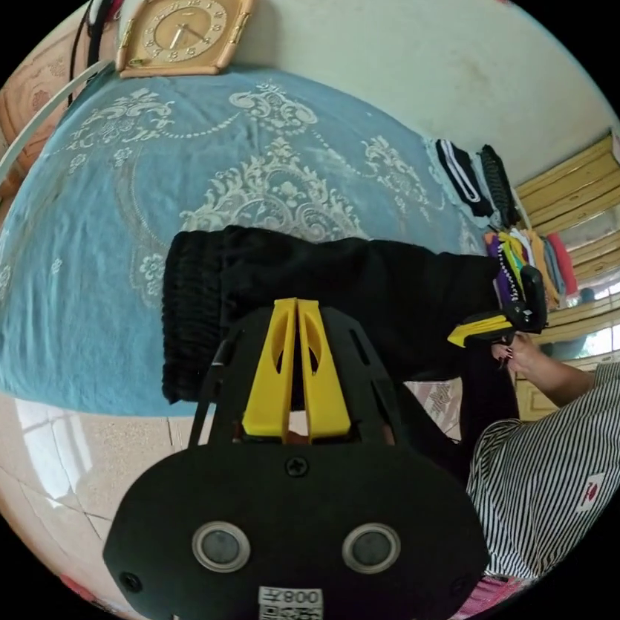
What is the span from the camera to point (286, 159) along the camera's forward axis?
0.50 metres

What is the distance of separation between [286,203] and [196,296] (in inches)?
13.09

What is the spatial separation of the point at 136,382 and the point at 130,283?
180mm

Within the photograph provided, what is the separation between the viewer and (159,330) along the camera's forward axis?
0.29 meters

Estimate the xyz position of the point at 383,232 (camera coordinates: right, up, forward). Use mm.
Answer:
(227, 235, 595)

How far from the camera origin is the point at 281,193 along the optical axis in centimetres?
47.1

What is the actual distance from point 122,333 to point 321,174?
0.63m

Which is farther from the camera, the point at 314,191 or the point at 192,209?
the point at 314,191

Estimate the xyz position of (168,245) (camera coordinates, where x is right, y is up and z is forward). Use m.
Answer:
(-0.255, 0.119, 0.316)

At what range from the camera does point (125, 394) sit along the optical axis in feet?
0.84

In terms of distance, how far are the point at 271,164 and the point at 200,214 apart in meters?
0.25

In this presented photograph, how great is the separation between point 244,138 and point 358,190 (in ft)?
1.24

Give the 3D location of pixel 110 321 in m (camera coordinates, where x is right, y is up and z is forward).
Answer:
(-0.353, -0.021, 0.264)

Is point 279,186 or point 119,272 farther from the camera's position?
point 279,186

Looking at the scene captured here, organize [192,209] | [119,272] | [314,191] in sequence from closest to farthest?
[119,272]
[192,209]
[314,191]

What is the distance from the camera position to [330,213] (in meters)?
0.52

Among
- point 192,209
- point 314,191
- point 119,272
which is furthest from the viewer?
point 314,191

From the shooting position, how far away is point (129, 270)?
11.60 inches

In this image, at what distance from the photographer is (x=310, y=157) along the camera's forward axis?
542 millimetres

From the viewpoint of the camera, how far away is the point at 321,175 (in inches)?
21.24

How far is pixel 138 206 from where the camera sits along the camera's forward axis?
1.040ft

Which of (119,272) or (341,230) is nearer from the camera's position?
(119,272)

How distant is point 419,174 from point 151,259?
1.15 m
